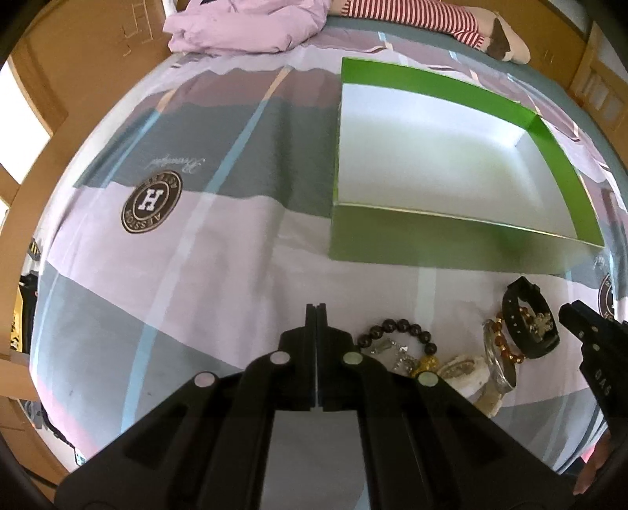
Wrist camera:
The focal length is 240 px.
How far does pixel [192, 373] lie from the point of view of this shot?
around 14 centimetres
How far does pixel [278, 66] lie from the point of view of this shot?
around 33 centimetres
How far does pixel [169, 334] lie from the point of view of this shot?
around 16 centimetres
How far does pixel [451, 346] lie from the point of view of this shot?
around 15 centimetres
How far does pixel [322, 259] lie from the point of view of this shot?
around 18 centimetres
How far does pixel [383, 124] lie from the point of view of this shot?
around 24 centimetres
